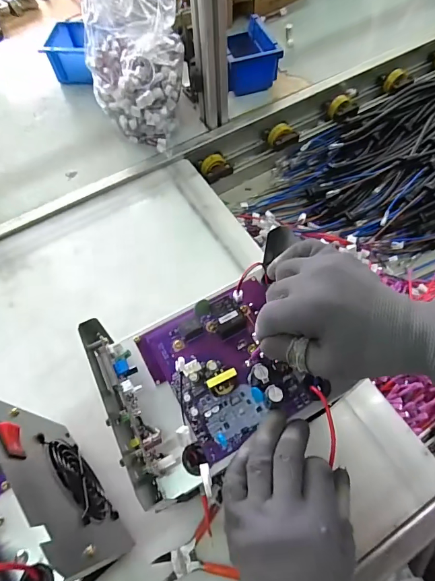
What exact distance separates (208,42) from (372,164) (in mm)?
362

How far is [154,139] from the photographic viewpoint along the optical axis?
653mm

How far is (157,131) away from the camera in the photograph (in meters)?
0.642

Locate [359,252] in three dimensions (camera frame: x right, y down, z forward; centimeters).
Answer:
(23.1, -6.2, 61.4)

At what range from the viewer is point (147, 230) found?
0.600 m

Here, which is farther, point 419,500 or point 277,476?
point 419,500

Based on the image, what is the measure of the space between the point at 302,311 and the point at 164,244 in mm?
370

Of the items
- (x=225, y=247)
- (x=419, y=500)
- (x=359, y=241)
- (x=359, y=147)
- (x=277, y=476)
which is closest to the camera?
(x=277, y=476)

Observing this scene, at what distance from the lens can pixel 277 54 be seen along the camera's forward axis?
672 millimetres

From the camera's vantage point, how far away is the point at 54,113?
740 mm

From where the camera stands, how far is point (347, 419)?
450 mm

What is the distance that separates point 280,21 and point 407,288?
2.140ft

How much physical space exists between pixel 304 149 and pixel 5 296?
0.563 metres

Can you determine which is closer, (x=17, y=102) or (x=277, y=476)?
(x=277, y=476)

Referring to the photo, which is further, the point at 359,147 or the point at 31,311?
the point at 359,147

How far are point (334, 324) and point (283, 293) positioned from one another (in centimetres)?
4.4

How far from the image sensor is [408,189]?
64.3cm

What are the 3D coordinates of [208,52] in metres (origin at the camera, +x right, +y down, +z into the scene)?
(-0.014, -0.357, 0.569)

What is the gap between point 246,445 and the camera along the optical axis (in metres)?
0.299

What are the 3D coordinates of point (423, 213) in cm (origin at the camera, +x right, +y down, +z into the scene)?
(34.6, -13.0, 63.6)

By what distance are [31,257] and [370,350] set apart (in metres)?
0.504

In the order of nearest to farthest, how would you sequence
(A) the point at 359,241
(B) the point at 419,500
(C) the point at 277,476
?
1. (C) the point at 277,476
2. (B) the point at 419,500
3. (A) the point at 359,241

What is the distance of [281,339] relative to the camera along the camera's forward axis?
0.289m
